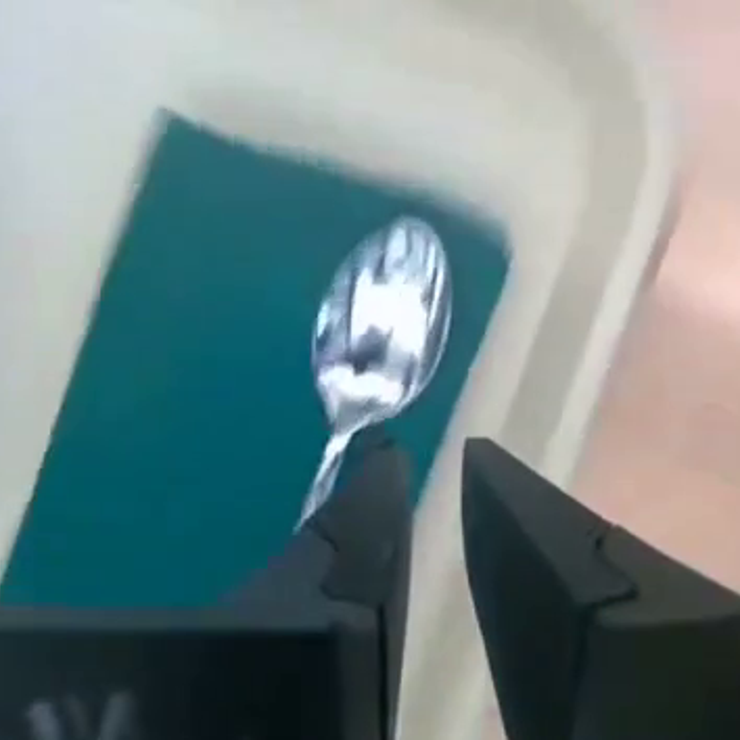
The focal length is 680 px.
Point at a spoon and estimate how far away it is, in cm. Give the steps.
Pixel: (383, 314)
Endpoints: (312, 366), (425, 385)
Span in pixels = sqrt((425 - 312)^2 + (385 - 366)^2) = 115 px
Real span: about 3.8 cm
Distance from the camera = focal length * real span / span in pixels = 680 * 3.8 / 115 = 22.5 cm
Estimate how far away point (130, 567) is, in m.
0.23
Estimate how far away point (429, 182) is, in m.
0.23
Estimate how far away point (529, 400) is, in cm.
22.0
